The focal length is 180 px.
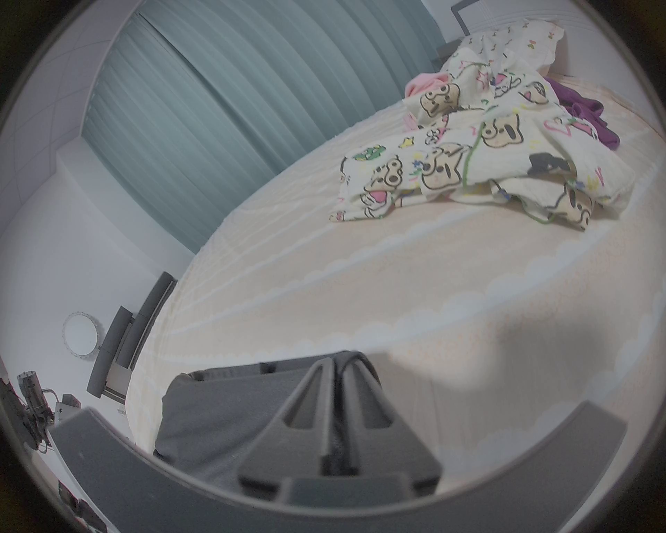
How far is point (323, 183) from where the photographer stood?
374 millimetres

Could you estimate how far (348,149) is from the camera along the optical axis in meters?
0.480

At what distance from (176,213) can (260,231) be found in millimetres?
2105

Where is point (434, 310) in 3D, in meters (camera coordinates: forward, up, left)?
(0.100, -0.027, -0.062)

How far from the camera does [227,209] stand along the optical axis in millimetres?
1617

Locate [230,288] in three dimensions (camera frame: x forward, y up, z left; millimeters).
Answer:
(303, -40, 187)

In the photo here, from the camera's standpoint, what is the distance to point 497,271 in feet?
0.290

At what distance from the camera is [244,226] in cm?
57.8

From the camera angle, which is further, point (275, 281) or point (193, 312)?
point (193, 312)

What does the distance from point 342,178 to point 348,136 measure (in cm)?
58.6

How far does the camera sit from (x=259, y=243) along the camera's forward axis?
1.182 feet

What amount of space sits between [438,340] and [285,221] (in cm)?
33.1

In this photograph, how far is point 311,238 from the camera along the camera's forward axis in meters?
0.240

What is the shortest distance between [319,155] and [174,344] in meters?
0.810

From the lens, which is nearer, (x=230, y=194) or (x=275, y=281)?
(x=275, y=281)

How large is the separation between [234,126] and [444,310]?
169.0 cm

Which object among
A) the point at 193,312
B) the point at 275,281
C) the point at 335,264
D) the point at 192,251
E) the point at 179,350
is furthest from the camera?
the point at 192,251

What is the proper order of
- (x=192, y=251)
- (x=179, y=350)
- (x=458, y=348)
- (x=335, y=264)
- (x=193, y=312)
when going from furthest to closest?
(x=192, y=251)
(x=193, y=312)
(x=179, y=350)
(x=335, y=264)
(x=458, y=348)

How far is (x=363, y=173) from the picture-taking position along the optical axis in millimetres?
196

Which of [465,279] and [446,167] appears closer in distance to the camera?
[465,279]

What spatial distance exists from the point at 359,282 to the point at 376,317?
36 millimetres

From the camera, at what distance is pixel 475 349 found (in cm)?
7.4

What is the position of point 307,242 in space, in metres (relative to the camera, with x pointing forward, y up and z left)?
(0.239, 0.032, 0.033)
